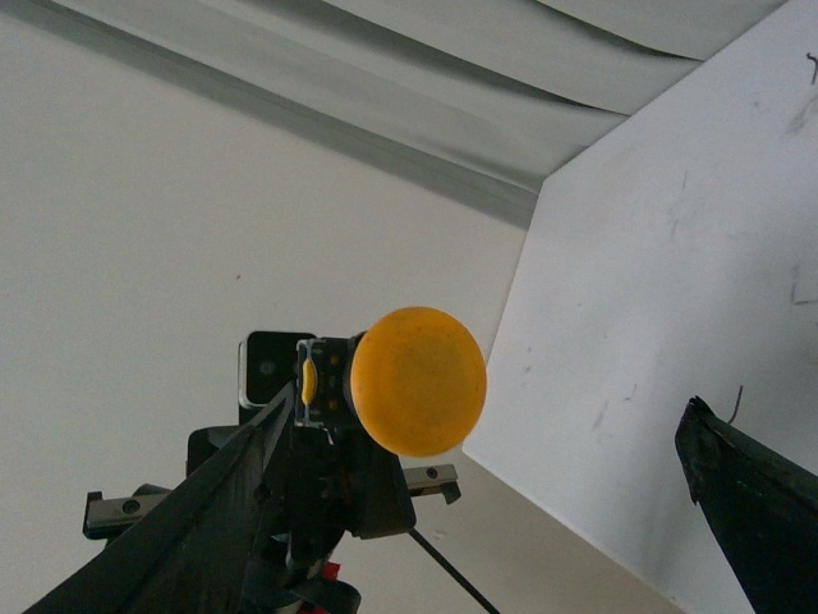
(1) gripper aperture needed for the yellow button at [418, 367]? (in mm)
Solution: around 35mm
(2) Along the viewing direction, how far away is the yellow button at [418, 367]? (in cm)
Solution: around 12.4cm
